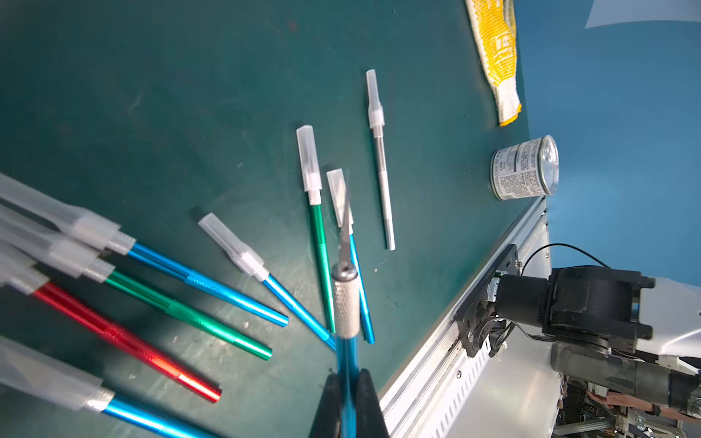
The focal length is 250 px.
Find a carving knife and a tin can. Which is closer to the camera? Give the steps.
Carving knife: pixel (346, 303), depth ≈ 6.9 cm
Tin can: pixel (525, 169), depth ≈ 32.6 cm
Depths: 6.9 < 32.6
Closer: carving knife
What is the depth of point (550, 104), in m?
0.434
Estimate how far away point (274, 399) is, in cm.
16.6
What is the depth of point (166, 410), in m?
0.129
